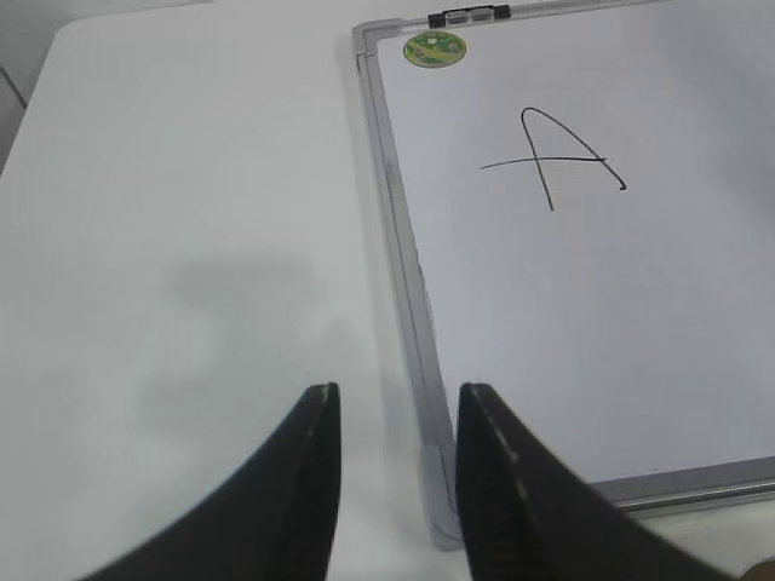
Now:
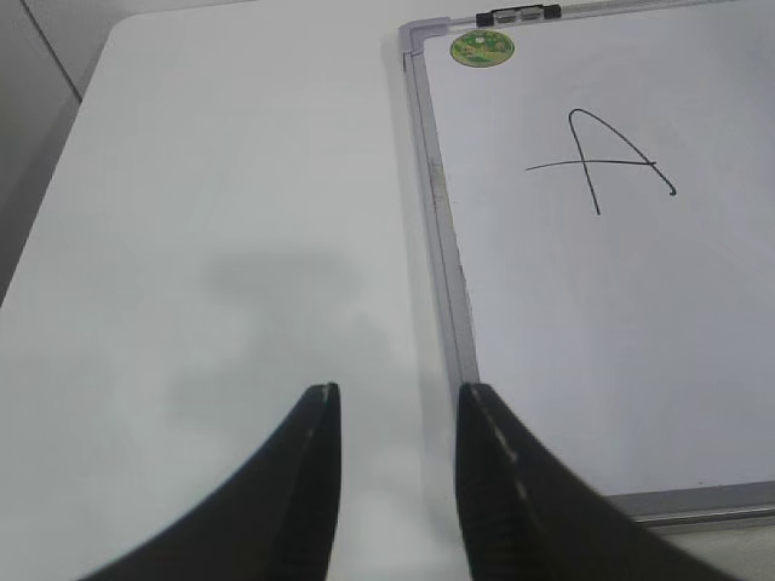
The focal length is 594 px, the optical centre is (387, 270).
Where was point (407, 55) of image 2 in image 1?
[361, 56]
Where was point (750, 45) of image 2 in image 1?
[692, 42]
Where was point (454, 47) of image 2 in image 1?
[407, 48]
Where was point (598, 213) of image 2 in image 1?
[552, 209]
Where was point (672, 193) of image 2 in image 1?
[622, 187]
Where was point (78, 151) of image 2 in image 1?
[23, 161]
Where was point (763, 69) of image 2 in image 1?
[705, 65]
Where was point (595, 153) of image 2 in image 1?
[547, 150]
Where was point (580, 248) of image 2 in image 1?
[536, 245]
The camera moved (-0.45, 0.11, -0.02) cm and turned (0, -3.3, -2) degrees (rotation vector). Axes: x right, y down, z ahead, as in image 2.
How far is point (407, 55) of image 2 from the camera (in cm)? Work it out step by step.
Match in image 1: (361, 56)
Lens distortion: small
Without the rotation = (361, 56) rotated by (0, 3.3, 2) degrees = (403, 56)
Disparity in x = 403 - 407 = -4 px, too small to triangulate
Depth: about 55.7 cm
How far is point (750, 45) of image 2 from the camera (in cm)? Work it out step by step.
Match in image 1: (692, 42)
Lens distortion: small
Without the rotation = (692, 42) rotated by (0, 3.3, 2) degrees = (745, 46)
Disparity in x = 745 - 750 = -5 px, too small to triangulate
Depth: about 52.0 cm
